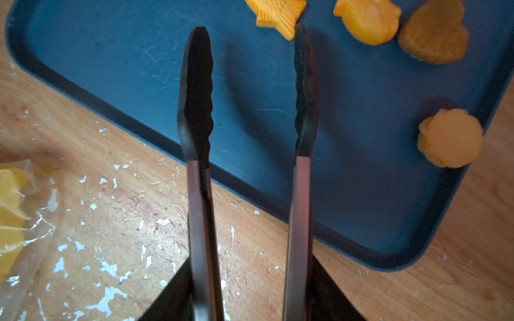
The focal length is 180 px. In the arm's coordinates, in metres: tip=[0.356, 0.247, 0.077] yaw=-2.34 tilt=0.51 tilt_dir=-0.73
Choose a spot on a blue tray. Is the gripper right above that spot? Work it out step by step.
Blue tray: pixel (104, 49)
Where the gripper would land: (254, 222)
Offset right in the picture ≈ -0.131 m
Offset up in the picture ≈ 0.139 m
Picture right, in the arm's axes = (cos(yaw), sin(yaw)) = (cos(-2.34), sin(-2.34)) = (-0.696, -0.718)
Picture up, in the arm's axes = (-sin(yaw), cos(yaw)) = (0.718, -0.696)
Move = offset right × picture right + offset up × picture up = -0.131 × (-0.696, -0.718) + 0.139 × (0.718, -0.696) = (0.191, -0.003) m
Target = tip + move = (0.356, 0.247) + (0.191, -0.003) = (0.547, 0.244) m
Length of the move = √(0.191² + (-0.003)²) = 0.191 m
Lined up (within 0.02 m)? 0.191 ≥ 0.02, so no
